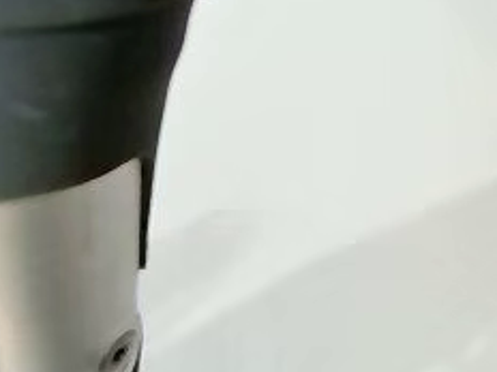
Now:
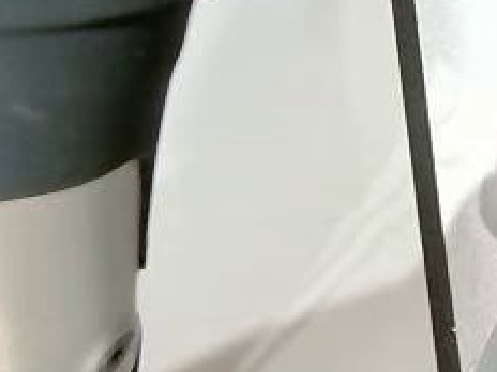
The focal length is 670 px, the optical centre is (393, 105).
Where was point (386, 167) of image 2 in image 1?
out of view
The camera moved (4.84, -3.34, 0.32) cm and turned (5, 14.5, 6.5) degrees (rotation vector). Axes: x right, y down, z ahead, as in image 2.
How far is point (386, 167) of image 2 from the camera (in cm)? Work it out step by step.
Same point in image 1: out of view, so can't triangulate
Depth ≈ 63.1 cm
